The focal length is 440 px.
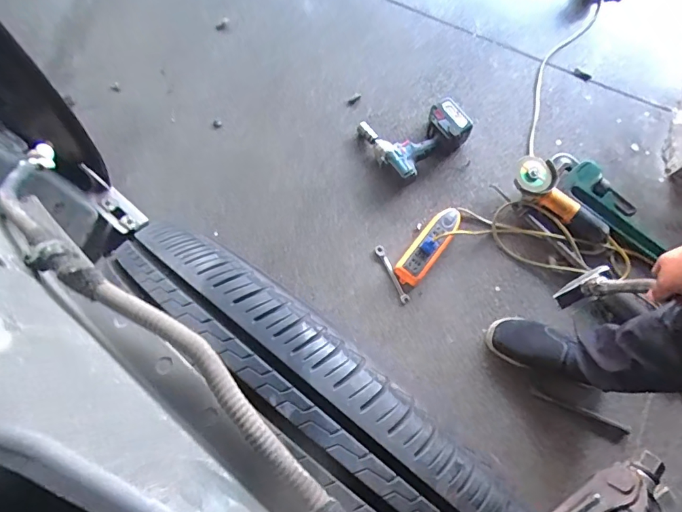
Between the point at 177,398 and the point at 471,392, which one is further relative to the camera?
the point at 471,392

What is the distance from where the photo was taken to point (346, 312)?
1.074m

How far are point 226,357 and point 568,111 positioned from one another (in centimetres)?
125.3

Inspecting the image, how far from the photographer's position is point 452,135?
112.0cm

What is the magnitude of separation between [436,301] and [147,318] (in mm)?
944

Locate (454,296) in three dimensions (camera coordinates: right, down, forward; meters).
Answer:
(0.281, 0.101, 1.086)

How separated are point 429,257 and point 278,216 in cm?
39.6

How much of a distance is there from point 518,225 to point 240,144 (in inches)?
30.13

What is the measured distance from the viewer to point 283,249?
1.102m

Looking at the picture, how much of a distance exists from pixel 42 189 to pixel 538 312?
1034 mm

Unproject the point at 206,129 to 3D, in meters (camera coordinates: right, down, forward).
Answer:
(-0.369, -0.348, 1.209)

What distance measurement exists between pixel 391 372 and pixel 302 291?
28.9 cm

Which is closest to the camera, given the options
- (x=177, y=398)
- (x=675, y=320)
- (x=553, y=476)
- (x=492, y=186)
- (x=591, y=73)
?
(x=177, y=398)

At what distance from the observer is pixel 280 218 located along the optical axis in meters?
1.128

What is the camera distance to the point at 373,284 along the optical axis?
1.089 metres

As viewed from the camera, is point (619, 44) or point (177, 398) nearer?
point (177, 398)

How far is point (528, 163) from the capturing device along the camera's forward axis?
1079mm

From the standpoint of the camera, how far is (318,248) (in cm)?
110.0

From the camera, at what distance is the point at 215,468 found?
175 millimetres

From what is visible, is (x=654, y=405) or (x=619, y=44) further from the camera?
(x=619, y=44)

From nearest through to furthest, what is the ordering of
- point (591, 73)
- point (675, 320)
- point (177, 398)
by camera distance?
point (177, 398), point (675, 320), point (591, 73)

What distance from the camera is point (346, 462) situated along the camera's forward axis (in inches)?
13.91

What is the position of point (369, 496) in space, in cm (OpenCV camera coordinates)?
(2.3, 19.4, 35.3)
